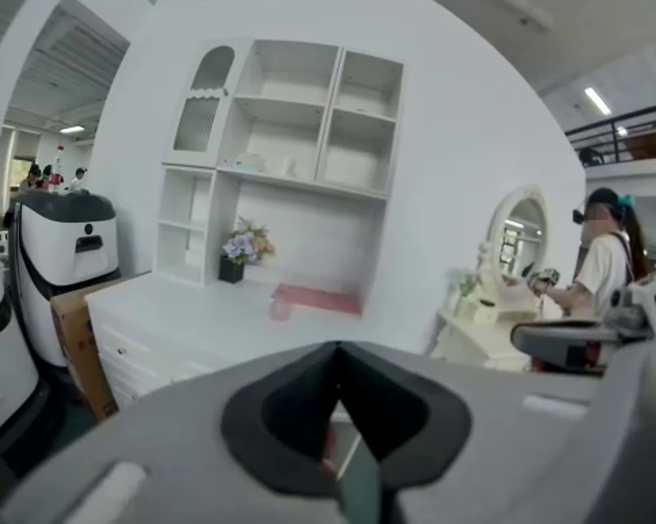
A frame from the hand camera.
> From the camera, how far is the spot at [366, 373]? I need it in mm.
85
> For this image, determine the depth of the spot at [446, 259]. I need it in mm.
1047
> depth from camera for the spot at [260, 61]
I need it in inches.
27.3
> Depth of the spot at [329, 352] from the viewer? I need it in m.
0.100
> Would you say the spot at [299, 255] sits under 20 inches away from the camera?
no
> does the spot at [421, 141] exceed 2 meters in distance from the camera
no
